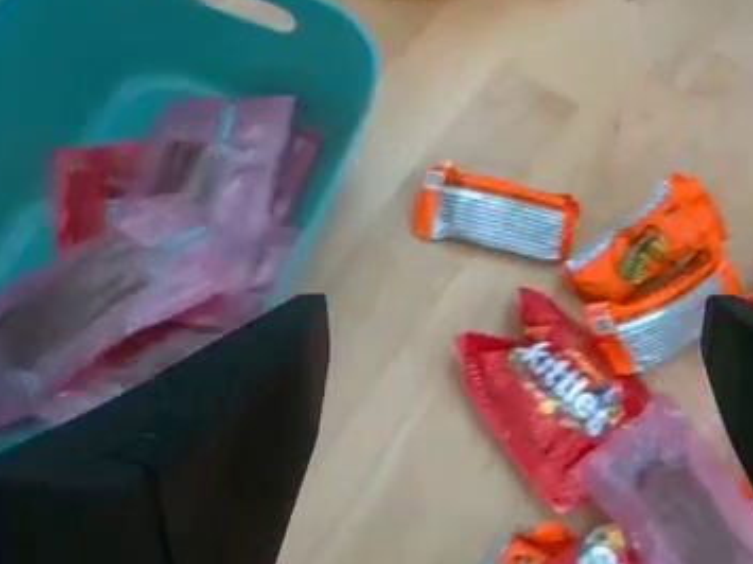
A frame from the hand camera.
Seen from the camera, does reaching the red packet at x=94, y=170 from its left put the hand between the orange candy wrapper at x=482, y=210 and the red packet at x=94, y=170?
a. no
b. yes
a. no
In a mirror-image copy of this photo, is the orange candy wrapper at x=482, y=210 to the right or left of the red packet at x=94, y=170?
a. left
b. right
a. left
